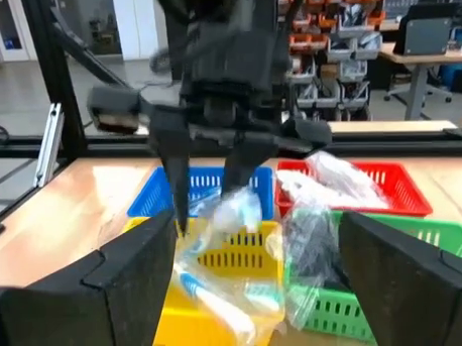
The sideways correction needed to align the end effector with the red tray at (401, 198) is 19 centimeters right.
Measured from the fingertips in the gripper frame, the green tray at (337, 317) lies 7 centimeters right, 13 centimeters down and 9 centimeters forward.
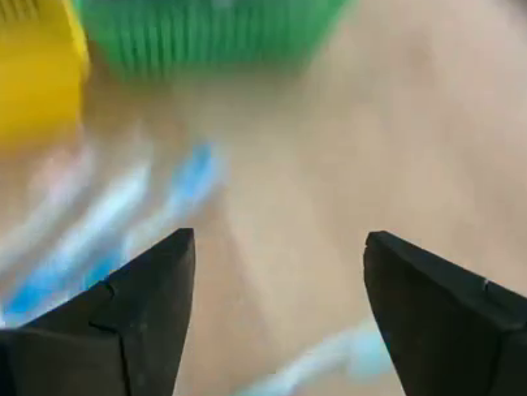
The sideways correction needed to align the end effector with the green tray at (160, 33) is 5 centimeters left.
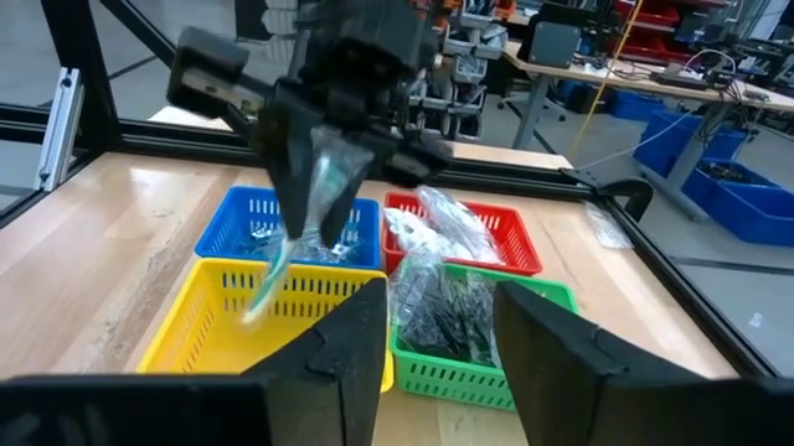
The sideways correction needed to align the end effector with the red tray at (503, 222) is 11 centimeters right.
